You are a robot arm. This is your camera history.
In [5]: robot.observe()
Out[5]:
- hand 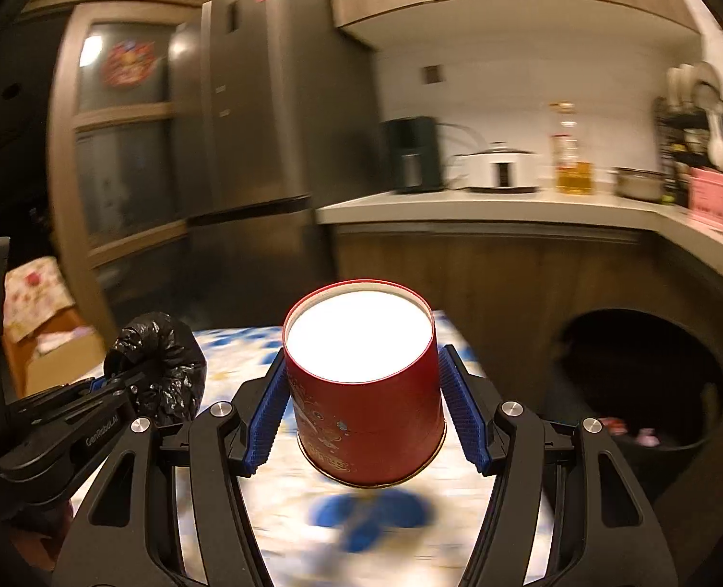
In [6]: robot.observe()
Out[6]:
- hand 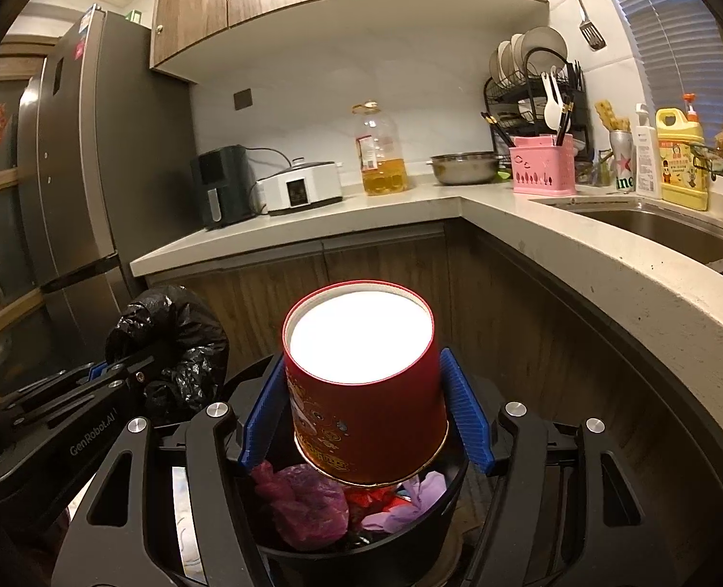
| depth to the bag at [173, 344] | 14 cm |
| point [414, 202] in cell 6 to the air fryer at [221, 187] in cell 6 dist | 72 cm |
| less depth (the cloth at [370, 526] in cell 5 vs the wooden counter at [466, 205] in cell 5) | The cloth |
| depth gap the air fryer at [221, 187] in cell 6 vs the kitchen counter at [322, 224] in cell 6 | 28 cm |
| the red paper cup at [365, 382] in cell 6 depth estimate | 8 cm |
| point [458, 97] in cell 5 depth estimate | 99 cm |
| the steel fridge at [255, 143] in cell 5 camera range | 75 cm |
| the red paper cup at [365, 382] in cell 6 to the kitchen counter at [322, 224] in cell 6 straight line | 59 cm |
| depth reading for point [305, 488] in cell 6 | 25 cm |
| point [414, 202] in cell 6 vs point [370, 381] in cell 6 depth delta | 52 cm |
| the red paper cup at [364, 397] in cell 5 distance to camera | 9 cm |
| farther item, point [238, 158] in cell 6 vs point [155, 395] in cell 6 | Point [238, 158] in cell 6 |
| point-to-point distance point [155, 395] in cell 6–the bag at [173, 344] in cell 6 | 3 cm |
